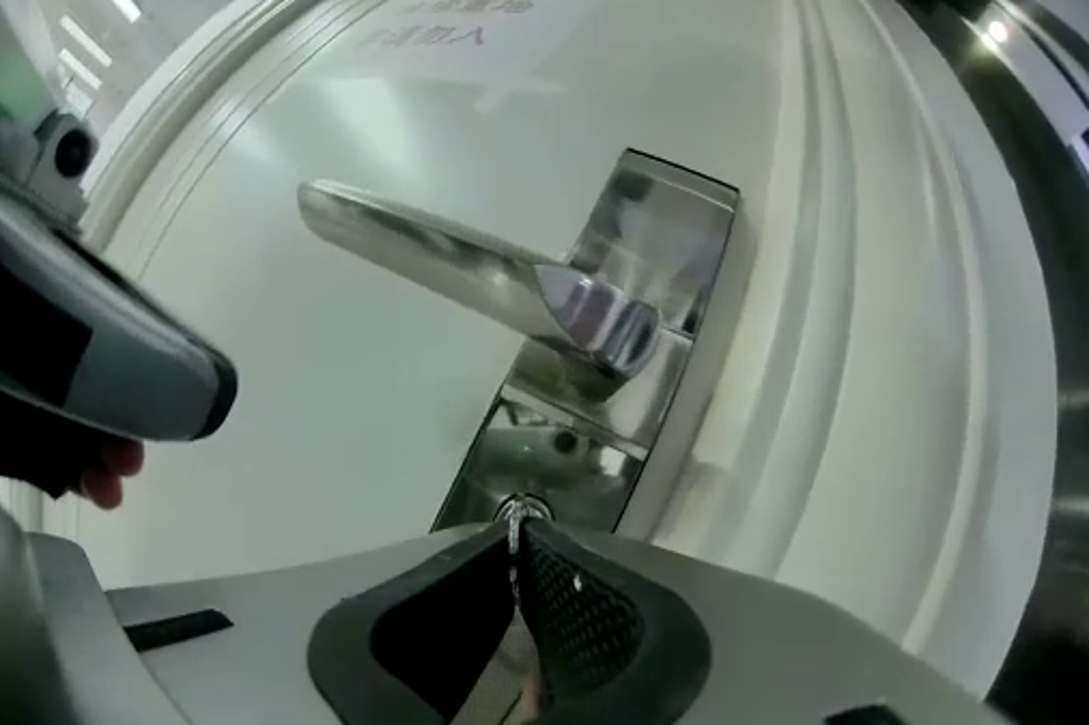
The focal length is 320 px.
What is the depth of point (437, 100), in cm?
19.8
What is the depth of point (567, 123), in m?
0.174
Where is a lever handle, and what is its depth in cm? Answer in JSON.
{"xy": [539, 297], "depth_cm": 7.7}
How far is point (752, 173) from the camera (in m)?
0.145
